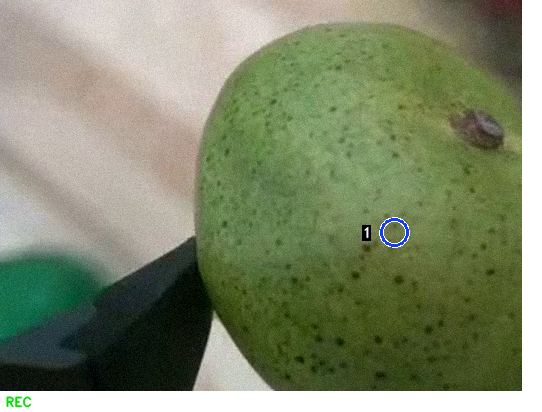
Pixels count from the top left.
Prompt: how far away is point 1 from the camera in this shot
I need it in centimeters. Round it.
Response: 7 centimetres

